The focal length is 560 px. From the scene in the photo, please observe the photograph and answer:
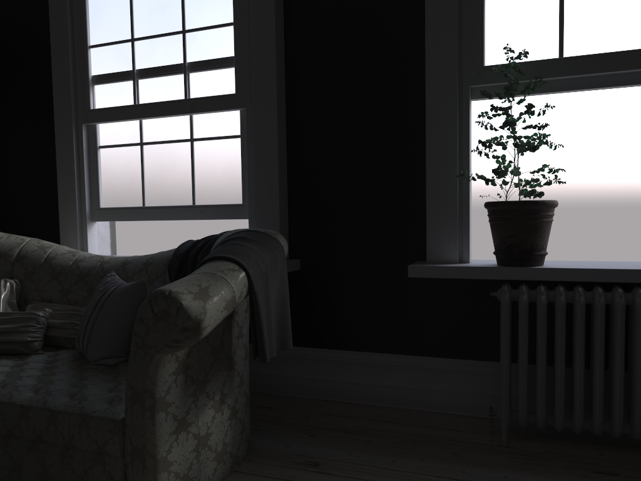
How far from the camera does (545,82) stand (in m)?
2.80

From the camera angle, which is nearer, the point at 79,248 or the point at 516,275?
the point at 516,275

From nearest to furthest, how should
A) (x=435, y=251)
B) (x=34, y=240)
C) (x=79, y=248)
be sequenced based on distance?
(x=435, y=251) → (x=34, y=240) → (x=79, y=248)

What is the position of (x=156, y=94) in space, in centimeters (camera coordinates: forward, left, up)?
(387, 115, 109)

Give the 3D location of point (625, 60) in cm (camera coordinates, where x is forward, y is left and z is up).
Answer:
(280, -154, 97)

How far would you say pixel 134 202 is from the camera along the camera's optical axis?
4065 millimetres

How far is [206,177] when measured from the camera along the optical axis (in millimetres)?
3831

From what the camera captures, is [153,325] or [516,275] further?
[516,275]

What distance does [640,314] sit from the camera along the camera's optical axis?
2611 mm

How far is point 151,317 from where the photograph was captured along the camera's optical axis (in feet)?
6.69

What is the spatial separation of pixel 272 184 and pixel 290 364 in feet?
3.92

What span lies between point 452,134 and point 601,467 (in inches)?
72.1

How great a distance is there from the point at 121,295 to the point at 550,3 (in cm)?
273

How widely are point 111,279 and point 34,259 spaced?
2.69 ft

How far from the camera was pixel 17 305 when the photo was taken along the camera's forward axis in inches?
141

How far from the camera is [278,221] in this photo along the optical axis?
3532 millimetres

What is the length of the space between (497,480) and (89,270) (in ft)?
8.57

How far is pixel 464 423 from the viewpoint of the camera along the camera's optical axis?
10.4 ft

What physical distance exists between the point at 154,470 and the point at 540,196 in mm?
2176

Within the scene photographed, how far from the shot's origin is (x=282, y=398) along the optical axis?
3.65 m

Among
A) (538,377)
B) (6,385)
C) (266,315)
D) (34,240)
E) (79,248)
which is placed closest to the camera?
(266,315)

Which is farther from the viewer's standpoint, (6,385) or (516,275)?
(516,275)

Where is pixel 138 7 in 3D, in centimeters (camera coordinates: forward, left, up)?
(388, 127, 170)
